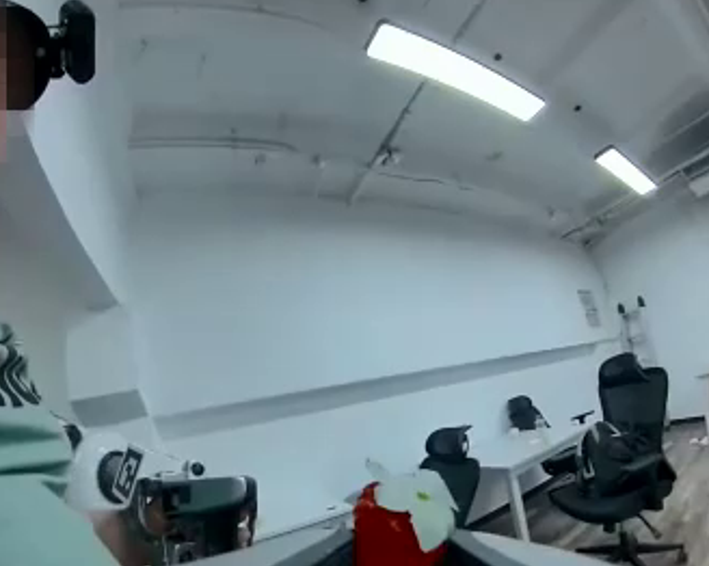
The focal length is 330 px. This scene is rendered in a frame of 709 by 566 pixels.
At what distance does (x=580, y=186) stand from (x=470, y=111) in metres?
2.034

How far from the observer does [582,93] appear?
7.814ft

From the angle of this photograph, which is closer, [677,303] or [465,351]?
[465,351]

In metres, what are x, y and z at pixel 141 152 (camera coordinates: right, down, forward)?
(-1.408, -0.925, 2.065)

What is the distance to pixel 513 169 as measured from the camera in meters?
3.176

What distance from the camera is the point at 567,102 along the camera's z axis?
8.093 ft

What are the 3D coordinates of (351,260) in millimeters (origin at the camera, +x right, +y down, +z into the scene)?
(-27, -183, 2679)

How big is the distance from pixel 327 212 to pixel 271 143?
0.706 m

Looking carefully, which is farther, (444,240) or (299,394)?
(444,240)

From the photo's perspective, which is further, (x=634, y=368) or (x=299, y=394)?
(x=299, y=394)

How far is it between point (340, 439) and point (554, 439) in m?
1.459

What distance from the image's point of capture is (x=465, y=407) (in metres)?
2.514

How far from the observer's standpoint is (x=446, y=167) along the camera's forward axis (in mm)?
3010

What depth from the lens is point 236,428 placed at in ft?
6.265

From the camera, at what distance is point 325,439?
6.734 ft

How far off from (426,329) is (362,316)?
1.905 ft

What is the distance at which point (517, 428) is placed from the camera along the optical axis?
251.5 cm
